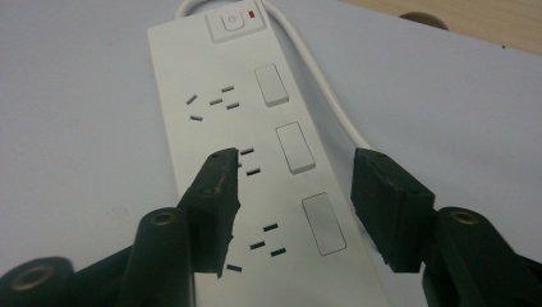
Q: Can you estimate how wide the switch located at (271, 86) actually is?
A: around 14 mm
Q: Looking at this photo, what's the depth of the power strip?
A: around 135 mm
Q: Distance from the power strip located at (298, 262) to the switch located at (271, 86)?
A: around 102 mm
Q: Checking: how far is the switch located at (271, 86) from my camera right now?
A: around 172 mm
